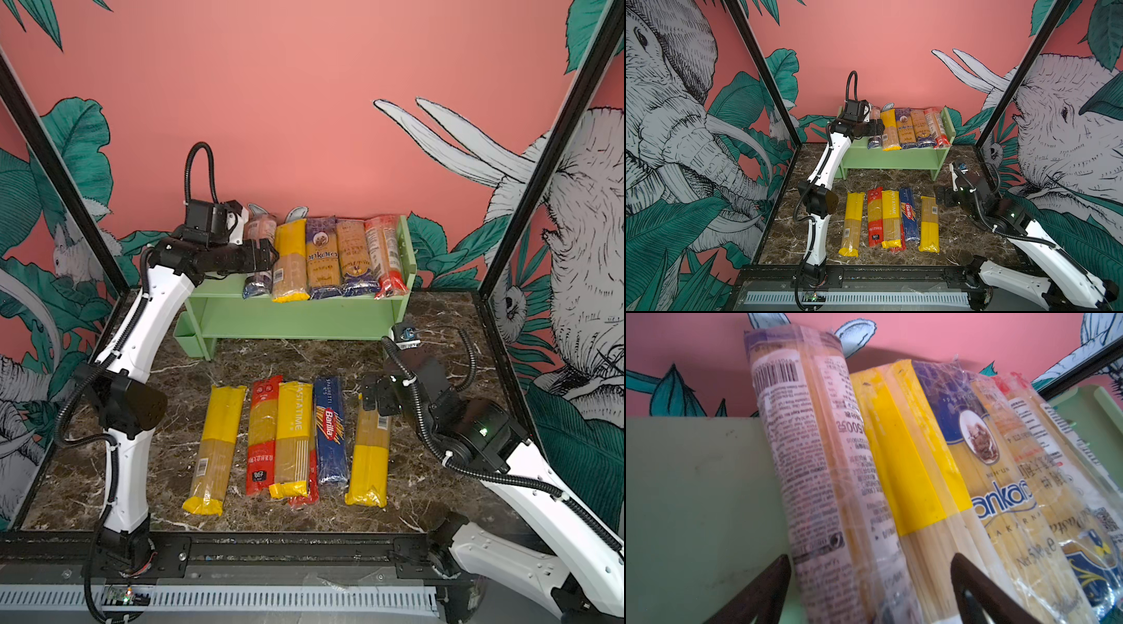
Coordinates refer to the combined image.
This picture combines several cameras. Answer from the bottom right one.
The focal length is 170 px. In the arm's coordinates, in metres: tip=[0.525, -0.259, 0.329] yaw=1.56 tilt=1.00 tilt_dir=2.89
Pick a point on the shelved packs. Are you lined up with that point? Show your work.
Shelved packs: at (908, 461)
Going straight down, the gripper lands at: (868, 564)
Offset right in the picture ≈ 0.031 m
Offset up in the picture ≈ 0.063 m
Picture right, in the arm's axes = (cos(yaw), sin(yaw)) = (cos(1.56), sin(1.56)) = (0.011, 1.000)
Picture up, in the arm's axes = (-sin(yaw), cos(yaw)) = (-1.000, 0.011)
Move = offset right · picture right + offset up · picture up = 0.031 · (0.011, 1.000) + 0.063 · (-1.000, 0.011) = (-0.063, 0.032) m
Goal = tip + move = (0.525, -0.259) + (-0.063, 0.032) = (0.462, -0.227) m
Distance to move = √((-0.063)² + 0.032²) = 0.071 m
Lined up (within 0.02 m)? 0.071 ≥ 0.02, so no
